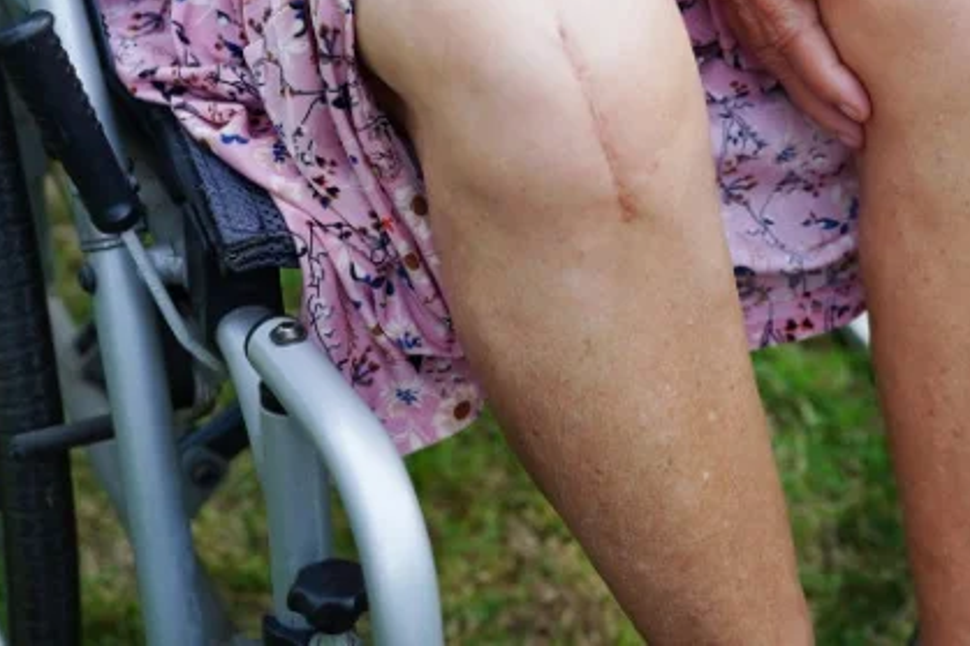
Query: Planning a pinch grasp: is the black foam grip @ column 65, row 119 narrower than the 1 cm finger gap?
Result: no
Query: Checking: how far is the black foam grip @ column 65, row 119 from my camera right now? Roughly is fine.
Result: approximately 136 cm
Query: Tell me how long the black foam grip @ column 65, row 119 is, end to end. Roughly is fine.
Result: approximately 10 cm
